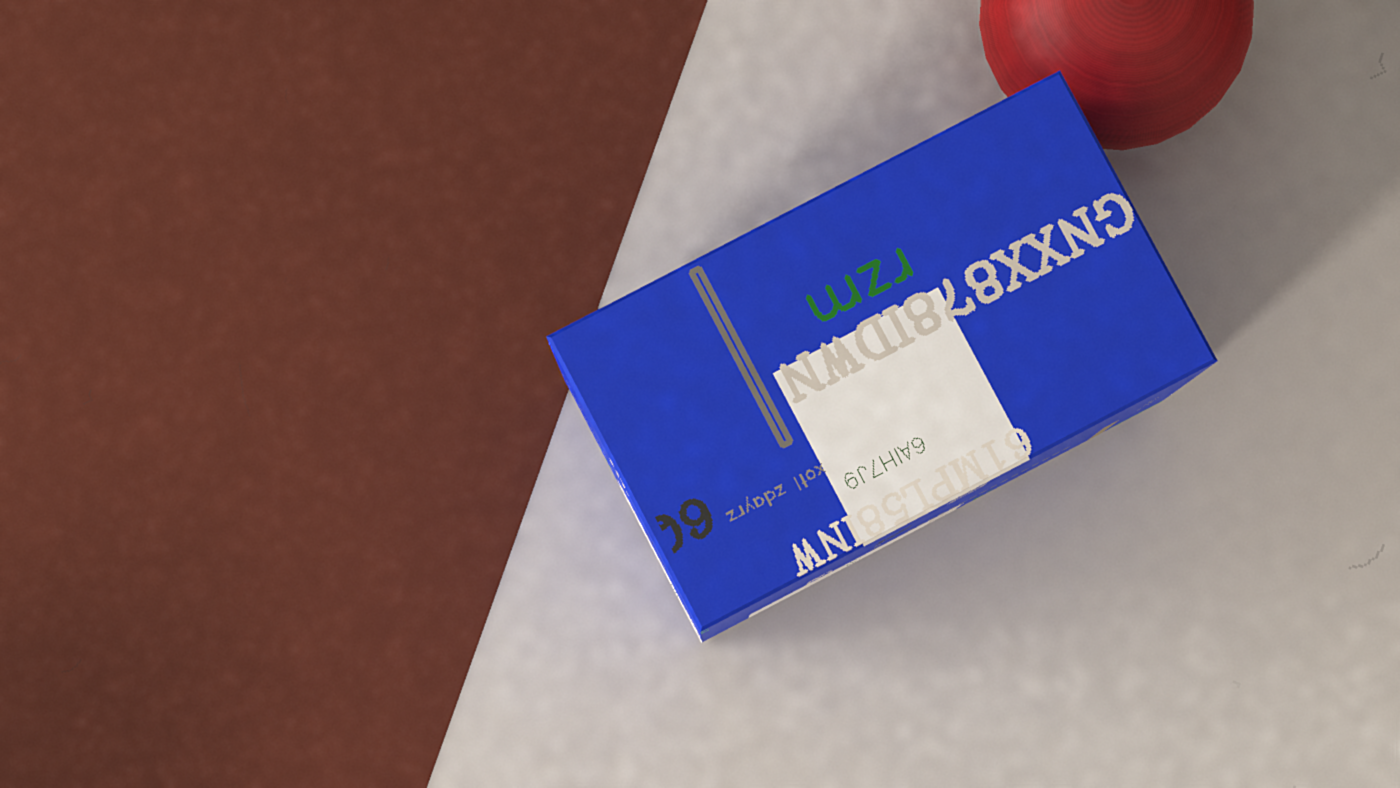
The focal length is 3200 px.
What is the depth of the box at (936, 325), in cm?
67.3
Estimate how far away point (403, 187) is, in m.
0.764
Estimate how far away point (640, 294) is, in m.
0.674
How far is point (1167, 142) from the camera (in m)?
0.764
